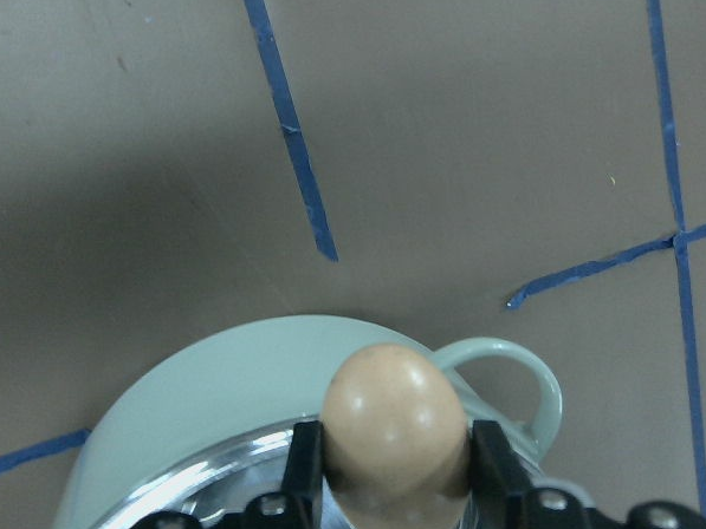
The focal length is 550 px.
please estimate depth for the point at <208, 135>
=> 29.0 cm
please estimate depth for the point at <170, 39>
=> 27.6 cm
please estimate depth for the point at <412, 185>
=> 32.2 cm
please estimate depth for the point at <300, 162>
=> 30.4 cm
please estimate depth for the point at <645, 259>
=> 37.2 cm
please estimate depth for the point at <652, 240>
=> 37.0 cm
